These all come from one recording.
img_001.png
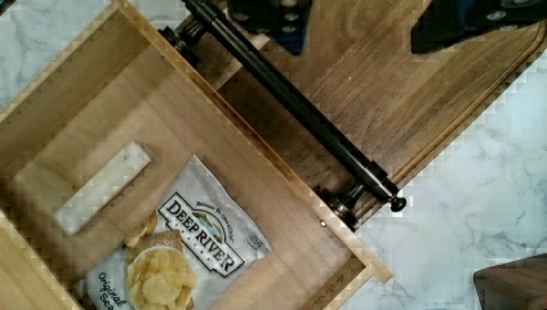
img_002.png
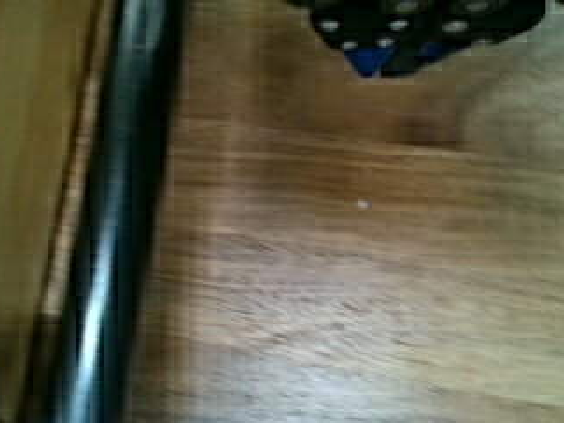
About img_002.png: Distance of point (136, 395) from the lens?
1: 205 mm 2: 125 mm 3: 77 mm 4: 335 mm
1
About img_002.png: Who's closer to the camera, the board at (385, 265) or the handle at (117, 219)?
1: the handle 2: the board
1
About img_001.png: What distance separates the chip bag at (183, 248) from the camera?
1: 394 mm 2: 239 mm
1
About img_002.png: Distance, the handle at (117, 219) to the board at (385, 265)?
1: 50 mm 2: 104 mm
2
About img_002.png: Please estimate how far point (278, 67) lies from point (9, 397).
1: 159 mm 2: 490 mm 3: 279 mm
1
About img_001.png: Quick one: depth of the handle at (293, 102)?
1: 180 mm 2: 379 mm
2
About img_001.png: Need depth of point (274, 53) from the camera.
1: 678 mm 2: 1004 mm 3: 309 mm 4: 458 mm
4
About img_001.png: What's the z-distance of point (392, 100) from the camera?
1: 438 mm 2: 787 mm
1
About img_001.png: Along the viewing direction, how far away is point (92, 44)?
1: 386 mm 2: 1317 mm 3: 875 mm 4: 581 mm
1
